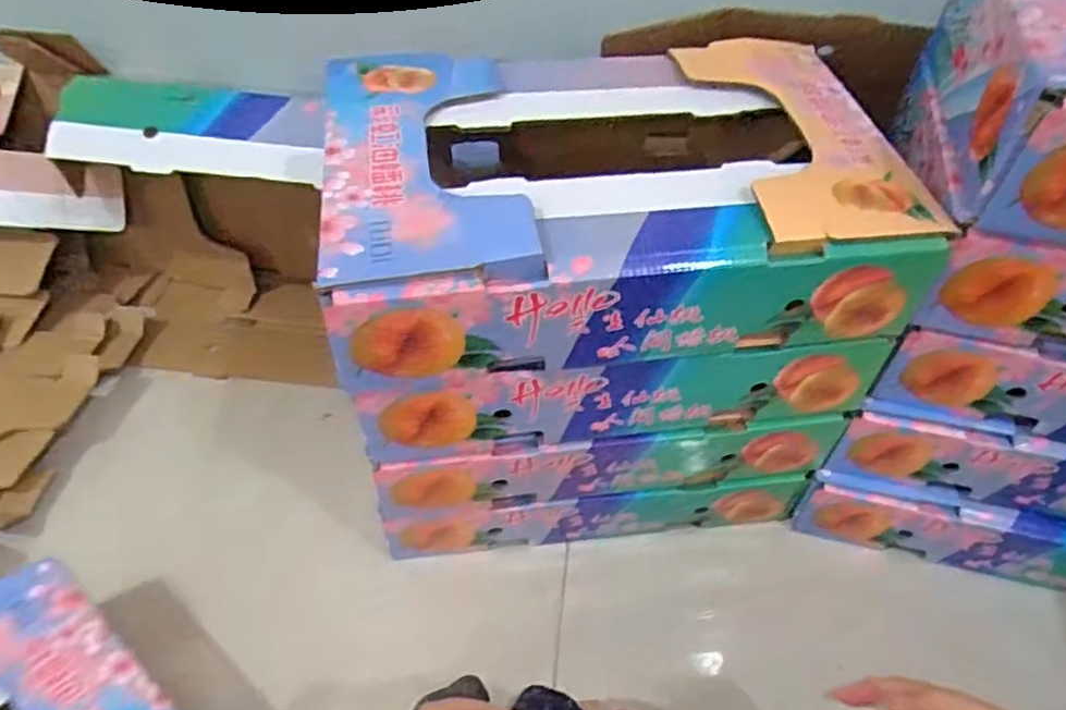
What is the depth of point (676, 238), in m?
0.478
